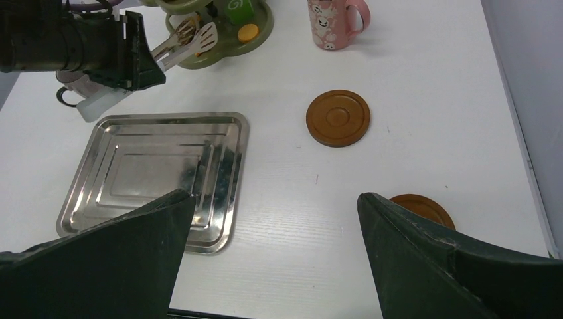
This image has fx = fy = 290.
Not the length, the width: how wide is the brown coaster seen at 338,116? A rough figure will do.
0.11 m.
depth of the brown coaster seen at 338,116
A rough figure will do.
0.50 m.
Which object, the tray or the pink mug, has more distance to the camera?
The tray.
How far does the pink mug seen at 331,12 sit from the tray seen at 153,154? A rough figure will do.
0.42 m.
